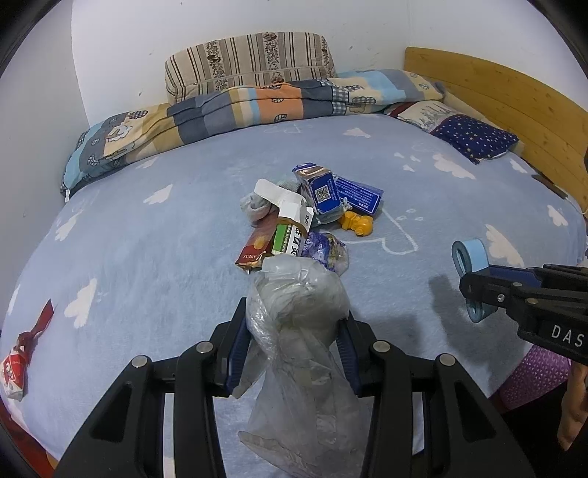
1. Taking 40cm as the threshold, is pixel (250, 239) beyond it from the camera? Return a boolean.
false
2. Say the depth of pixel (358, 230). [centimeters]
about 29.3cm
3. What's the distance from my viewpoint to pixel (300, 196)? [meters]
about 0.272m
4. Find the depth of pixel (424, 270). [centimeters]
about 25.1cm
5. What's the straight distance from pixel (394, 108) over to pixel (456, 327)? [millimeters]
about 948mm
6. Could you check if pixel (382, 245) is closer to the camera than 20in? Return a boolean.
true
